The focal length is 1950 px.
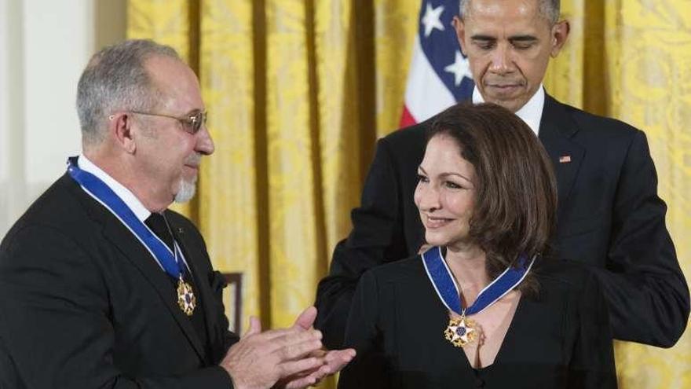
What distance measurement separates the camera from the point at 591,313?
4.38m

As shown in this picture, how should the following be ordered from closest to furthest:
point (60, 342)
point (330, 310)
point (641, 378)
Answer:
1. point (60, 342)
2. point (330, 310)
3. point (641, 378)

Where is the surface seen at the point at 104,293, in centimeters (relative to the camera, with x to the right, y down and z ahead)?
(-51, 21, 415)

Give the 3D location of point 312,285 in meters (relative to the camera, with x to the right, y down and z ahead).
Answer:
(-0.14, 0.37, 7.97)

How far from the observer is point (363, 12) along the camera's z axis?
801 cm

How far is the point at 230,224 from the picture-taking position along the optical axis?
8.03m

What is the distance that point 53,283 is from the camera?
4000mm

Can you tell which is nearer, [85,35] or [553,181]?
[553,181]

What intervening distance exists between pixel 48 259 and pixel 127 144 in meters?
0.44

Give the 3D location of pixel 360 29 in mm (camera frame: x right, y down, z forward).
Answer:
(60, -677, 7994)

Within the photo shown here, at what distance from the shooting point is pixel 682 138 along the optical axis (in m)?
7.28

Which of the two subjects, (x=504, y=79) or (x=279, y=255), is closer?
(x=504, y=79)

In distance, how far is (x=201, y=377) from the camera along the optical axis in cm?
418

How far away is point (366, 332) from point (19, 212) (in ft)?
12.9

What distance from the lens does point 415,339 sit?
171 inches

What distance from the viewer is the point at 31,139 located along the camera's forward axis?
8085 millimetres

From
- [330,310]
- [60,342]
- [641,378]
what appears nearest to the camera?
[60,342]

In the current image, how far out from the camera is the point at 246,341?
14.5 ft

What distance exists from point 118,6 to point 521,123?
4.21 metres

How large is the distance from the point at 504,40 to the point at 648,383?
102 inches

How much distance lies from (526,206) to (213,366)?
0.79 meters

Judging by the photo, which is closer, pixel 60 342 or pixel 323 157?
pixel 60 342

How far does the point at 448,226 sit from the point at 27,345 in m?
0.99
